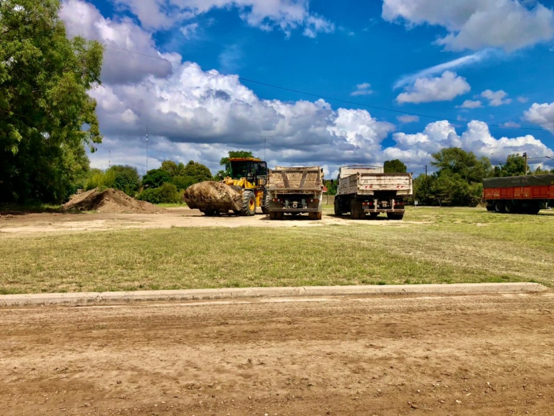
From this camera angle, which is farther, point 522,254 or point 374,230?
point 374,230

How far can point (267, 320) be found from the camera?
501 centimetres

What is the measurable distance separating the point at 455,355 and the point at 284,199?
59.5ft

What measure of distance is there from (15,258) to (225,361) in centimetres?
695

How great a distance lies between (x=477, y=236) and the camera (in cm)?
1397

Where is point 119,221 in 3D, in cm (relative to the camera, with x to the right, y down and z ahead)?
(-855, 71, 2315)

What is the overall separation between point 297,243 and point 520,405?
26.8 feet

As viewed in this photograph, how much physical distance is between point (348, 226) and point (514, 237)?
6.23 m

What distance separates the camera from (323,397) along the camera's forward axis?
10.4ft

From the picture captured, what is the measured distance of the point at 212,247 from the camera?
1049 cm

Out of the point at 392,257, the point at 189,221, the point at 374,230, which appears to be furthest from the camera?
the point at 189,221

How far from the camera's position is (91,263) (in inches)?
324

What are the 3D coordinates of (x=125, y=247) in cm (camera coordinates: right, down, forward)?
(-373, 97, 1054)

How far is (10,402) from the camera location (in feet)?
10.2

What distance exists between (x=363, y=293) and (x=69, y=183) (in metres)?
29.5

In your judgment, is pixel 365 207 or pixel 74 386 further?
pixel 365 207

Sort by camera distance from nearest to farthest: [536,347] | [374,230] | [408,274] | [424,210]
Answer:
[536,347] < [408,274] < [374,230] < [424,210]

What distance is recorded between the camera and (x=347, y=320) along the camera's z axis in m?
5.02

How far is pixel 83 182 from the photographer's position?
5655 centimetres

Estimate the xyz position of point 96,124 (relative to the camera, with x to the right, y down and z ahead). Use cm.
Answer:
(-1425, -662, 3379)

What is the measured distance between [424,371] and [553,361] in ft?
4.11

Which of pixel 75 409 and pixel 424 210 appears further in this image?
pixel 424 210

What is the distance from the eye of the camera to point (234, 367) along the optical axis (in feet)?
12.1
